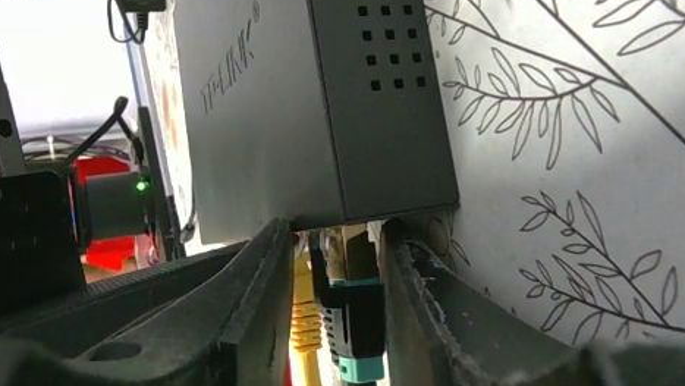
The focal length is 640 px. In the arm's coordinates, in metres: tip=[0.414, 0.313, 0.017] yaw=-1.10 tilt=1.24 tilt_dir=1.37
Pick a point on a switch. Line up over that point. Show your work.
Switch: at (301, 55)
Where the gripper would land: (338, 227)
Offset right in the image ~ 0.007 m, after correcting for the viewing angle (in raw pixels, the point is left of the landing spot)
Offset up in the image ~ 0.042 m
Image right, in the arm's axes = (cos(yaw), sin(yaw)) = (cos(-1.10), sin(-1.10)) = (0.454, -0.891)
Image up, in the arm's axes = (-sin(yaw), cos(yaw)) = (0.891, 0.454)
Move = offset right * image right + offset up * image up = 0.007 * (0.454, -0.891) + 0.042 * (0.891, 0.454) = (0.041, 0.013) m
Goal = tip + move = (0.414, 0.313) + (0.041, 0.013) = (0.455, 0.326) m
Distance to move = sqrt(0.041**2 + 0.013**2) = 0.043 m
Lined up already (within 0.02 m)? 0.043 >= 0.02, so no
